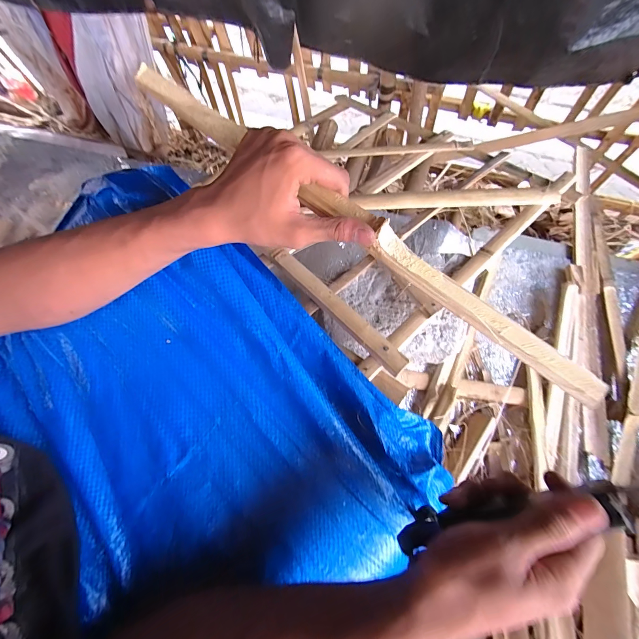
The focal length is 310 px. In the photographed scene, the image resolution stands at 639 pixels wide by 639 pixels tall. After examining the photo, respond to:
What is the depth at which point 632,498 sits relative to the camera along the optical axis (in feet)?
1.456

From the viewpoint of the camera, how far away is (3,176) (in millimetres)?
628

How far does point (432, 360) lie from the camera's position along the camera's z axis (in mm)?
462

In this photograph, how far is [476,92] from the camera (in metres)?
0.924

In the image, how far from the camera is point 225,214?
0.253 metres

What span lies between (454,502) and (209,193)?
1.056ft

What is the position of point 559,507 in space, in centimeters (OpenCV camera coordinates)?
(15.3, 12.0, 19.7)

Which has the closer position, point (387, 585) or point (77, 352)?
point (387, 585)

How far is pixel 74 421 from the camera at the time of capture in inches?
12.52

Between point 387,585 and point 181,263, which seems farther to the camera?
point 181,263

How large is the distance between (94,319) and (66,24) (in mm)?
1075

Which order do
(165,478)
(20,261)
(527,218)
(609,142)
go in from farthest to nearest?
(609,142), (527,218), (165,478), (20,261)

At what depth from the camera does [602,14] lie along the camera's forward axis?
1.832 ft

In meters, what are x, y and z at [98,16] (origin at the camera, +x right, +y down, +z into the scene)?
(-0.590, -0.808, 0.826)

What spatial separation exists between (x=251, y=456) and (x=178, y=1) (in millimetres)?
1072

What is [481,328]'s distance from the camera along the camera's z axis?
235 mm

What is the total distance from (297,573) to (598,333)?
22.97 inches

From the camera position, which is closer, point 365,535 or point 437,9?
point 365,535

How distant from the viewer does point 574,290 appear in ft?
1.695

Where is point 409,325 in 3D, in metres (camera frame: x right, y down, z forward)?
(0.114, 0.007, 0.391)

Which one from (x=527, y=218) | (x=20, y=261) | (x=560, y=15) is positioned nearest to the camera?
(x=20, y=261)

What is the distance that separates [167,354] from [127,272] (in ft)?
0.295

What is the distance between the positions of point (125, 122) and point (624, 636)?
1.603 meters
